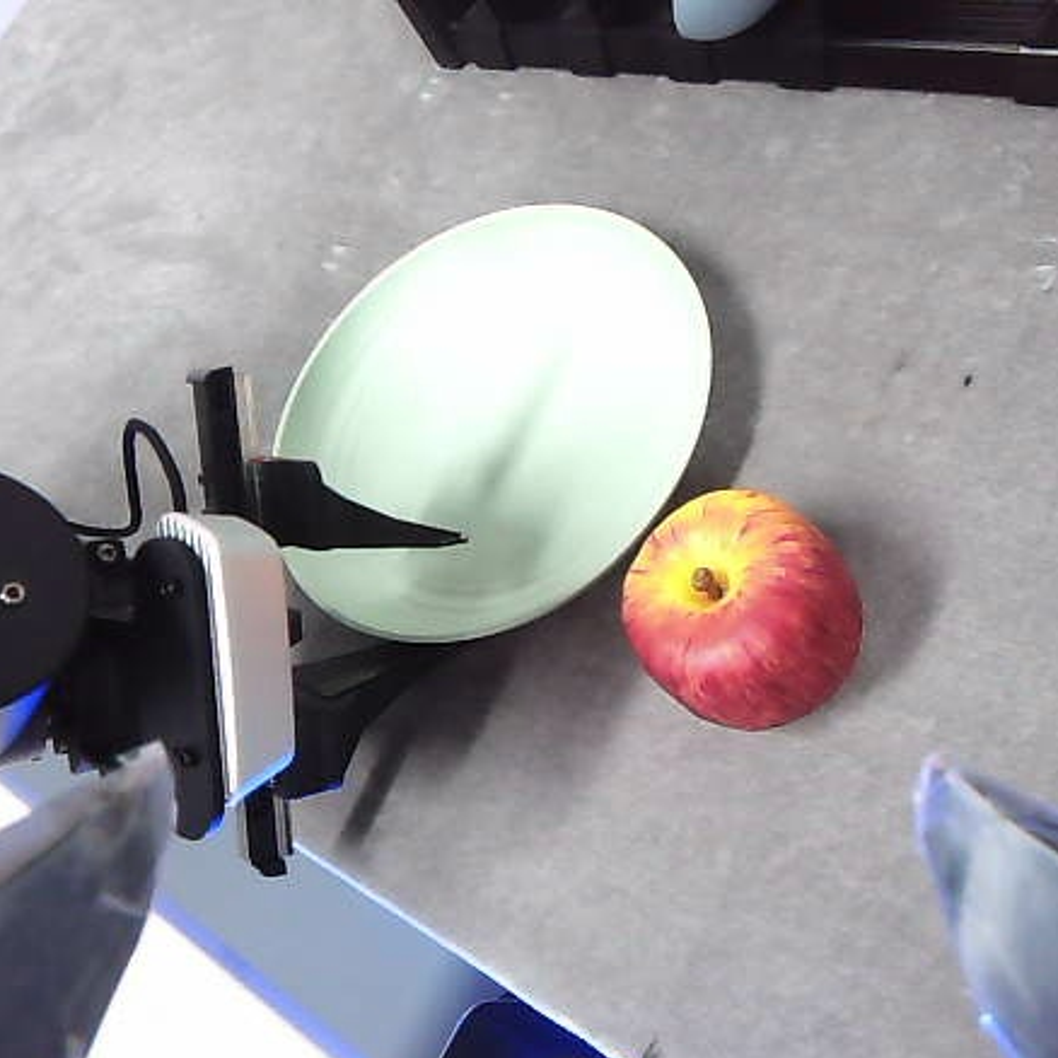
the plate breadth: 201 millimeters.
the plate range from camera: 466 millimeters.
